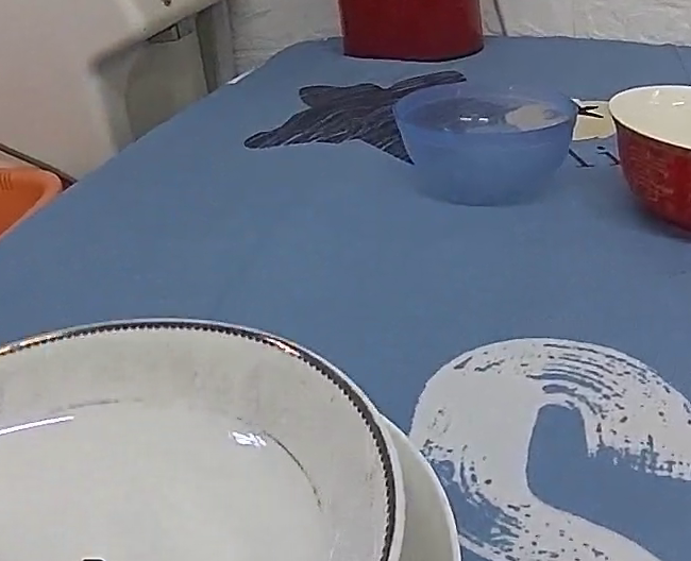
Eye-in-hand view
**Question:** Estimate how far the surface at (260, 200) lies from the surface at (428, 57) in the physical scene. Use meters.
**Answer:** ~0.342 meters

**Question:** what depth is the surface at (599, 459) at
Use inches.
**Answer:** ~9.7 inches

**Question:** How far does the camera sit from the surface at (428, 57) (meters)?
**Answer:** ~0.727 meters

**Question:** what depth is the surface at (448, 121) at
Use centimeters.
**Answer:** ~47.2 centimeters

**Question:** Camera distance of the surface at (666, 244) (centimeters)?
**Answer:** ~36.9 centimeters

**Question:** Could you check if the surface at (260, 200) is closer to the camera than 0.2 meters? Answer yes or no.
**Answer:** no

